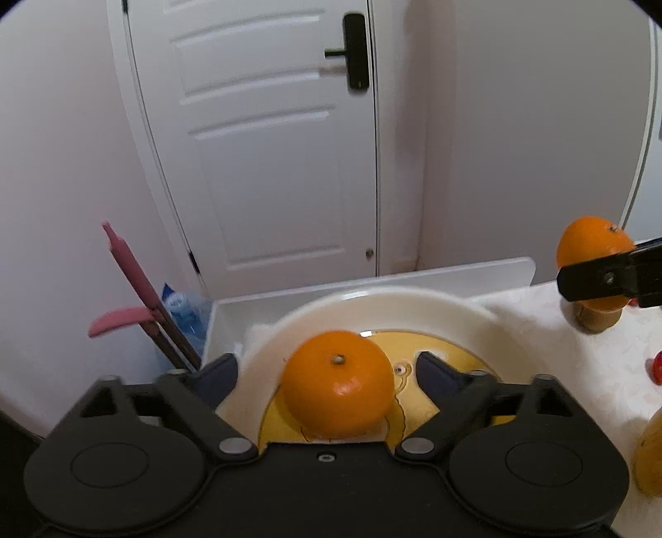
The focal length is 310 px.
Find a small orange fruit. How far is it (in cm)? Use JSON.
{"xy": [336, 385], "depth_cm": 13.6}
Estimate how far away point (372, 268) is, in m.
1.32
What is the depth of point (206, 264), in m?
1.17
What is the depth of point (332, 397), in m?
0.14
